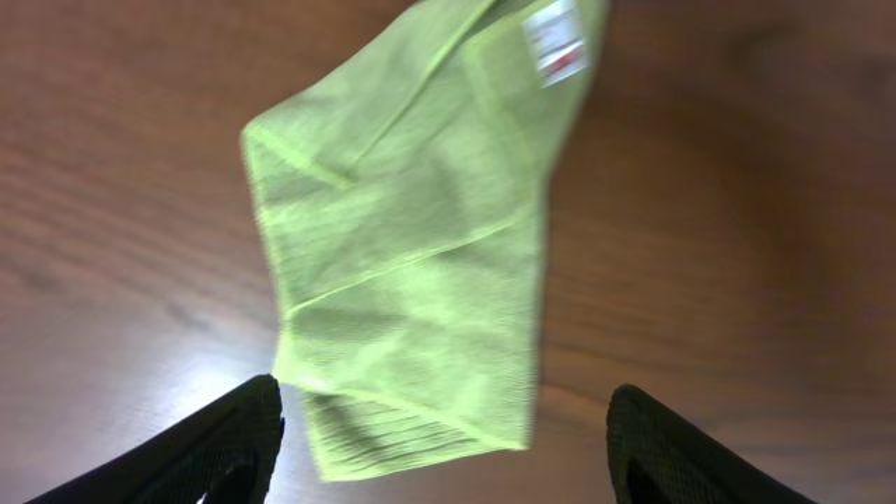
Question: Would the green cloth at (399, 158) remain out ahead of the end effector after it moves 10 cm forward? (yes/no)
Answer: yes

Question: left or right to line up w/ the green cloth?
Answer: left

Question: wrist cam: the green cloth above or below the jaws' center line, how far
I need it in centimeters.
Answer: up 0.8 cm

